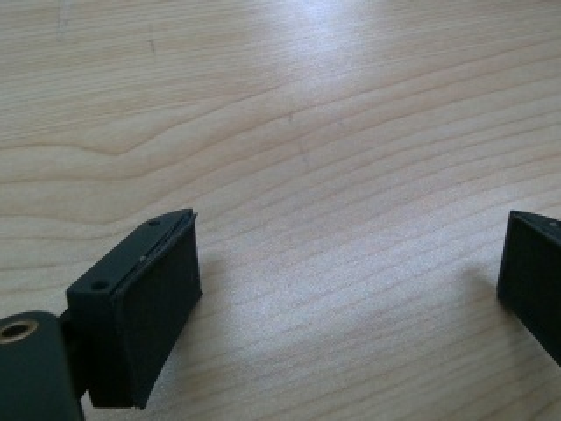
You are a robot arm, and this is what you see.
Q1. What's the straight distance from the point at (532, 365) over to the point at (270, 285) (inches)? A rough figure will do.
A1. About 3 inches, straight-line.

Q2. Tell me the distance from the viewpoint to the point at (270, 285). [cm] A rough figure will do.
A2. The camera is 10 centimeters from the point at (270, 285).

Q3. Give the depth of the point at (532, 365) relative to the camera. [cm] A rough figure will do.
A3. Estimated at 9 centimeters.

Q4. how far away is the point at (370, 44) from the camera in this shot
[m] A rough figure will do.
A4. I'd say 0.15 meters.

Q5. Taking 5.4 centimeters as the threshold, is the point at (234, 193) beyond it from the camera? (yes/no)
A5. yes

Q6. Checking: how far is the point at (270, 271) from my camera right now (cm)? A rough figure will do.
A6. Looks like 11 centimeters.

